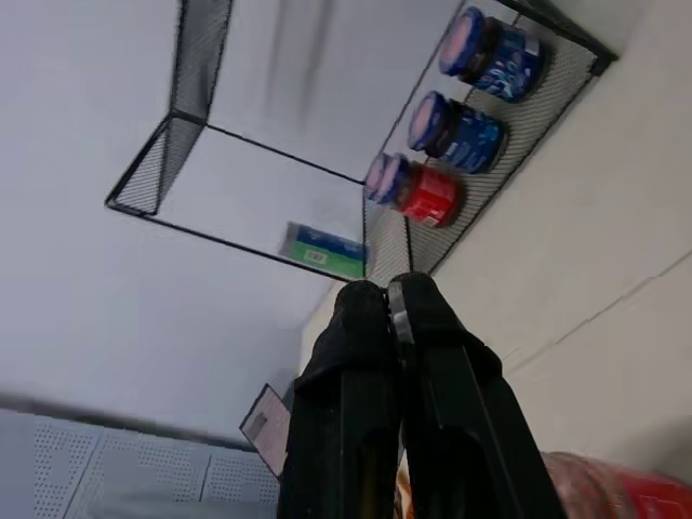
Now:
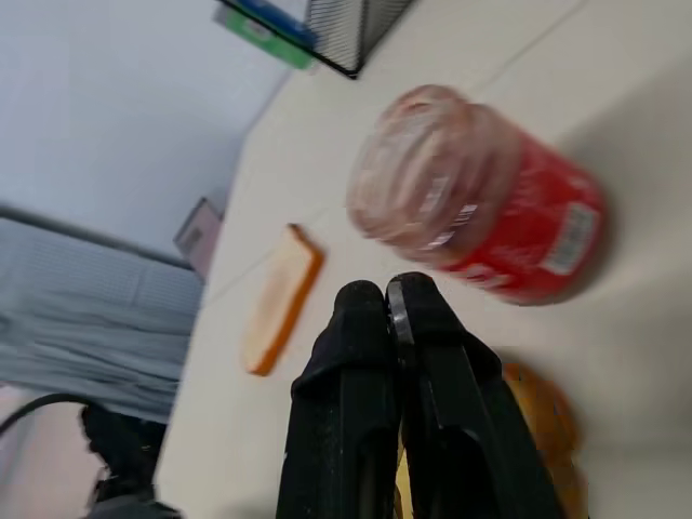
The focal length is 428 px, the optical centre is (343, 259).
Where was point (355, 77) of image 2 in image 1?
hidden
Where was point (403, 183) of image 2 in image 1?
out of view
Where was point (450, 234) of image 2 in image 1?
out of view
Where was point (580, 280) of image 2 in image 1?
out of view
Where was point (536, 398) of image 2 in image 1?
out of view
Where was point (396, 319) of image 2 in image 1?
on the gripper
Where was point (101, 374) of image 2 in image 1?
out of view
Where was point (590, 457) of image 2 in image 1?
out of view
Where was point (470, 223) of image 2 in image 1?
out of view
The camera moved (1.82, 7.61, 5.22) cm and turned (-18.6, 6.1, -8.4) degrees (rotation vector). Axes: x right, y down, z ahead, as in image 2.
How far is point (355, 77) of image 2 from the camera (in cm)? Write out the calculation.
Match in image 1: hidden, so can't triangulate
Depth ≈ 43.1 cm
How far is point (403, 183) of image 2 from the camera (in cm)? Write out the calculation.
Match in image 1: out of view, so can't triangulate
Depth ≈ 13.8 cm
